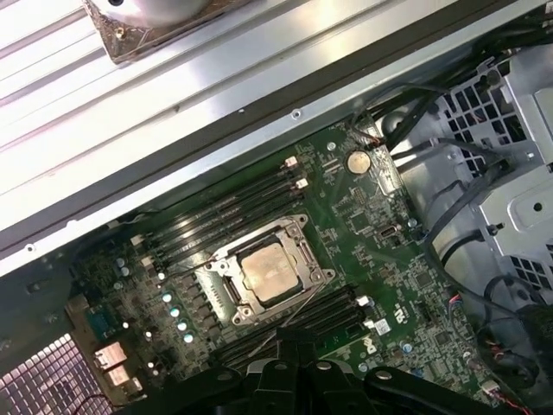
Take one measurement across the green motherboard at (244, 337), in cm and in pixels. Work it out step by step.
Physical size ≈ 30.1 cm
Edges: (111, 397), (423, 258)
Size in the image = sqrt((423 - 111)^2 + (397 - 258)^2) = 342 px
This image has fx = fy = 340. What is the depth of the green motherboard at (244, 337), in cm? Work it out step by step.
Depth = focal length * physical size / size in the image = 340 * 30.1 / 342 = 29.9 cm
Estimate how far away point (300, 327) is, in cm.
31.3
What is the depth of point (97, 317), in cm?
30.4
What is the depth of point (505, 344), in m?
0.31
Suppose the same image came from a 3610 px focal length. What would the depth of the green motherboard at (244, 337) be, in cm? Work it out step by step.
Depth = focal length * physical size / size in the image = 3610 * 30.1 / 342 = 317.7 cm
